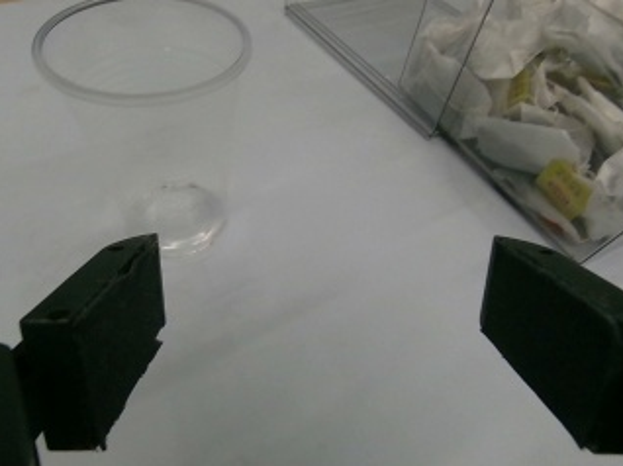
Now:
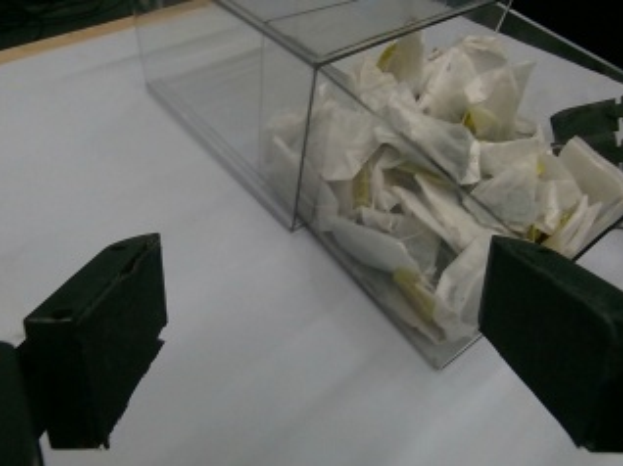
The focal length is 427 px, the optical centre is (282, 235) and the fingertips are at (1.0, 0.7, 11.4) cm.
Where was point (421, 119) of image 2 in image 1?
[596, 19]
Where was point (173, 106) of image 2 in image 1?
[312, 28]
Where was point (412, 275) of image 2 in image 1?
[570, 164]
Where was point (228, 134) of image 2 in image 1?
[368, 53]
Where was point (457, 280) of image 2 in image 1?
[619, 170]
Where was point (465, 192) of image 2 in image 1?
out of view
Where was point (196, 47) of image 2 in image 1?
out of view
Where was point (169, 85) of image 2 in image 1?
[309, 10]
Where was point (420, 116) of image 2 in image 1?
[595, 16]
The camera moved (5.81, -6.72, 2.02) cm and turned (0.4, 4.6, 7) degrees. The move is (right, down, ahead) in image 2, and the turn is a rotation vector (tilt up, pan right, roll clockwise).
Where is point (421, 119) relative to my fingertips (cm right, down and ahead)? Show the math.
Match in image 1: (596, 19)
Lens distortion: small
Without the rotation = (596, 19) rotated by (-0.4, -4.6, -7) degrees = (519, 1)
Disparity in y = 1 - 119 = -118 px
Pixels from centre = 1 - 235 = -234 px
Depth = (focal length × move down - pixels from centre × move ahead) / disparity = (427 × (-6.72) - (-234) × 2.02) / (-118) = (-2869.44 - (-472.68)) / (-118) = -2396.76 / (-118) = 20.3 cm
Right of the camera = (x - centre x) × depth / focal length = (421 - 282) × 20.3 / 427 = 6.6 cm
Down from the camera = (y - centre y) × depth / focal length = (119 - 235) × 20.3 / 427 = -5.5 cm
From the fingertips = (right, down, depth) - fingertips = (6.6, -5.5, 20.3) - (1.0, 0.7, 11.4) = (5.6, -6.2, 8.9) cm
Between the fingers? no
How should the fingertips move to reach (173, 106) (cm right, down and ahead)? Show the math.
Match in image 1: (312, 28)
Lens distortion: small
Without the rotation = (312, 28) rotated by (-0.4, -4.6, -7) degrees = (253, 32)
Disparity in x = 253 - 173 = 80 px
Pixels from centre = 253 - 282 = -29 px
Depth = (focal length × move right - pixels from centre × move ahead) / disparity = (427 × 5.81 - (-29) × 2.02) / 80 = (2480.87 - (-58.58)) / 80 = 2539.45 / 80 = 31.7 cm
Right of the camera = (x - centre x) × depth / focal length = (173 - 282) × 31.7 / 427 = -8.1 cm
Down from the camera = (y - centre y) × depth / focal length = (106 - 235) × 31.7 / 427 = -9.6 cm
From the fingertips = (right, down, depth) - fingertips = (-8.1, -9.6, 31.7) - (1.0, 0.7, 11.4) = (-9.1, -10.3, 20.3) cm
Between the fingers? no
